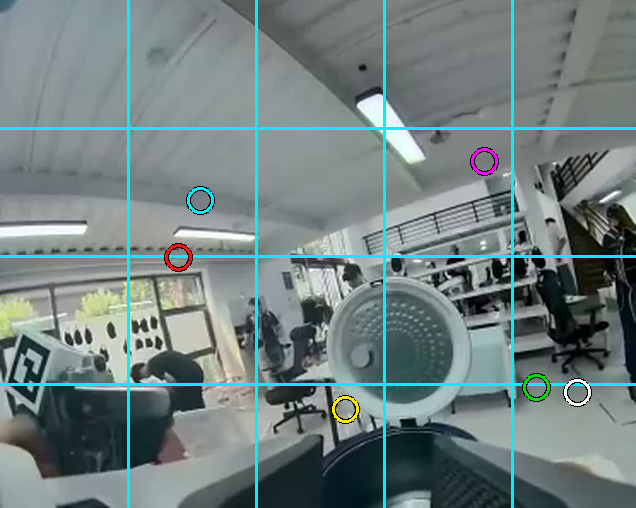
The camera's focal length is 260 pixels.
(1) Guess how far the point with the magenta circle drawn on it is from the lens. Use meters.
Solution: approximately 3.24 m
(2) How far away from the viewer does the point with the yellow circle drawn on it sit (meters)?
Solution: approximately 2.60 m
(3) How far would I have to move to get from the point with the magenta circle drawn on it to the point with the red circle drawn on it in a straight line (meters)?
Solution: approximately 5.15 m
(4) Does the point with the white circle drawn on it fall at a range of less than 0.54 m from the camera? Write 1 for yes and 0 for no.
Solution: 0
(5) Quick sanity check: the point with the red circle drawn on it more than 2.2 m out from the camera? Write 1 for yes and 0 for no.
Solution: 1
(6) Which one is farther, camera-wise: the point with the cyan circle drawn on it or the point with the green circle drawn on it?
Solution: the point with the cyan circle drawn on it
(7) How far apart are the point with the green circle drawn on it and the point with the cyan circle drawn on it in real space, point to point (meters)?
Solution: approximately 4.16 m
